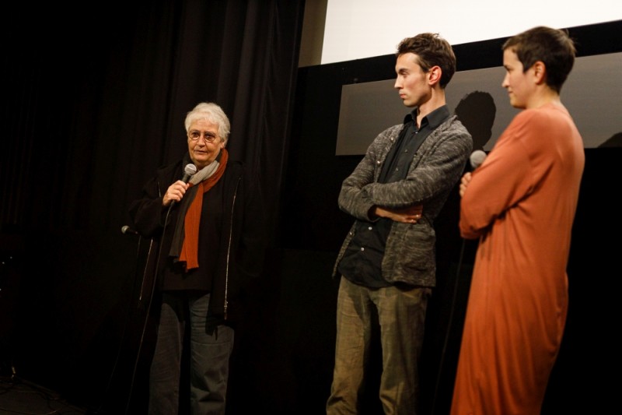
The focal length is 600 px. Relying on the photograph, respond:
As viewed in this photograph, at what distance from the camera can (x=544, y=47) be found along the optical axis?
75.5 inches

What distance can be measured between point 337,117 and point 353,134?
0.19 m

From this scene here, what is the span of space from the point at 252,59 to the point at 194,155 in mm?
995

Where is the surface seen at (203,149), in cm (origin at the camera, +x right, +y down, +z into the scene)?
(-51, -27, 284)

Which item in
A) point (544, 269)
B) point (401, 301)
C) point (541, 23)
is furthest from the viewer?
point (541, 23)

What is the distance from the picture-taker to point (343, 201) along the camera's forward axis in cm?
248

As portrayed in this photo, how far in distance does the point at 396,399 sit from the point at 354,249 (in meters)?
0.59

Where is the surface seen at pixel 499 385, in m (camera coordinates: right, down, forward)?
(0.57, 0.54, 1.82)

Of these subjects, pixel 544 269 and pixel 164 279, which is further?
pixel 164 279

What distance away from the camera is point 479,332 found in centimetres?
188

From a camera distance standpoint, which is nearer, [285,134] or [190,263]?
[190,263]

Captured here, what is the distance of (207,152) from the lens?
9.36 feet

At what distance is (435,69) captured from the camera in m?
2.44

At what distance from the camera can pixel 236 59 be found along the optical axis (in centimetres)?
372

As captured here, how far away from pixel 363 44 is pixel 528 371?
2043 millimetres

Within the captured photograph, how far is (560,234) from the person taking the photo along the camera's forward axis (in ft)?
6.07

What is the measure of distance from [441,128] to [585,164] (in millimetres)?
623

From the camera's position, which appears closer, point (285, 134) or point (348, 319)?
point (348, 319)

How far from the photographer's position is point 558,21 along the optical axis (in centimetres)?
261

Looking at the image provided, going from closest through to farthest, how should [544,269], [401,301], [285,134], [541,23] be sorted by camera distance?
[544,269]
[401,301]
[541,23]
[285,134]

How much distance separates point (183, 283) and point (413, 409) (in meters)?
1.14

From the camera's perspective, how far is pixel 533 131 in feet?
6.02

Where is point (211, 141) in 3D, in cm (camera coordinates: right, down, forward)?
(-48, -31, 286)
